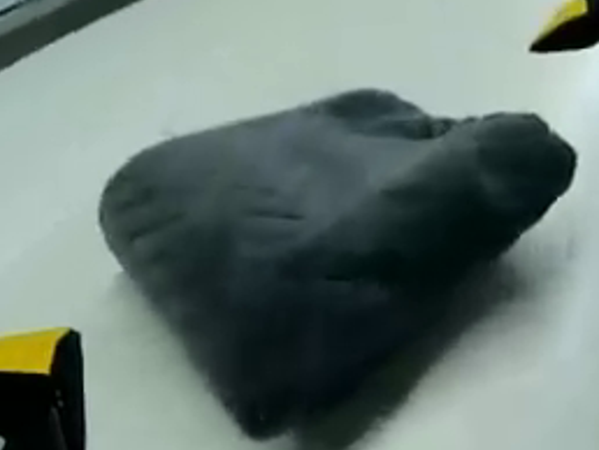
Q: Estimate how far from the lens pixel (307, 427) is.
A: 19.4 centimetres, roughly.
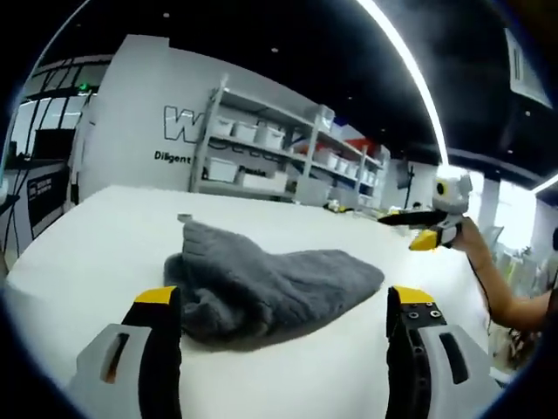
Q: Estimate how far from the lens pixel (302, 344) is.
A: 16.2 centimetres, roughly.
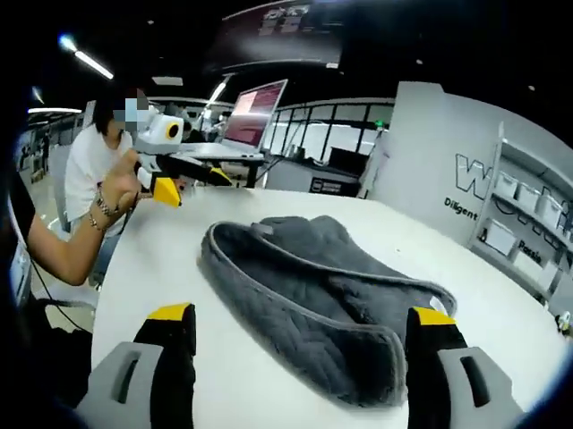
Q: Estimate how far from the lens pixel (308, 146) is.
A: 486.3 centimetres, roughly.
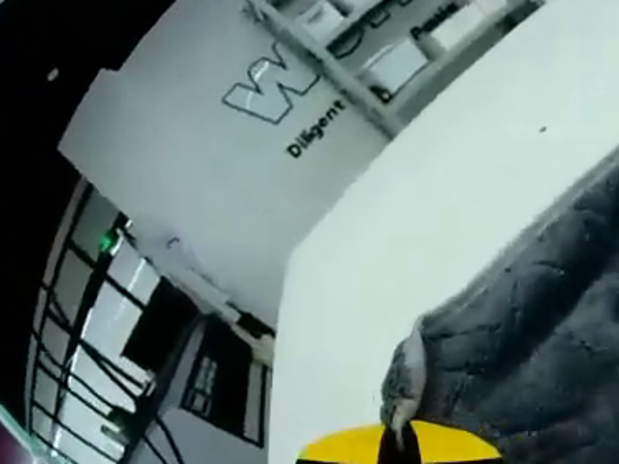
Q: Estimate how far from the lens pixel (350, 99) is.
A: 243.2 centimetres, roughly.
